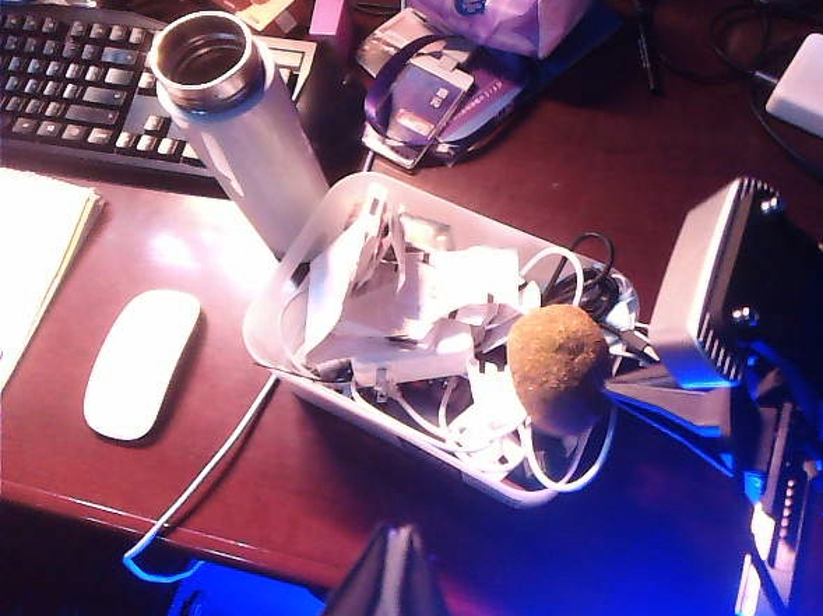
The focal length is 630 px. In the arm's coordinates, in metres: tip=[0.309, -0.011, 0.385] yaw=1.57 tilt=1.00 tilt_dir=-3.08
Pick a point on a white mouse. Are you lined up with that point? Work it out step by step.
White mouse: pixel (144, 344)
Spot straight below the gripper: (490, 607)
Gap right in the picture ~ -0.257 m
Gap up in the picture ~ 0.169 m
Picture right, in the arm's axes = (cos(yaw), sin(yaw)) = (cos(1.57), sin(1.57)) = (0.001, 1.000)
Picture up, in the arm's axes = (-sin(yaw), cos(yaw)) = (-1.000, 0.001)
Move = gap right * picture right + gap up * picture up = -0.257 * (0.001, 1.000) + 0.169 * (-1.000, 0.001) = (-0.169, -0.257) m
Target = tip + move = (0.309, -0.011) + (-0.169, -0.257) = (0.140, -0.268) m
Length of the move = sqrt((-0.169)**2 + (-0.257)**2) = 0.308 m
Lined up (within 0.02 m)? 0.308 >= 0.02, so no
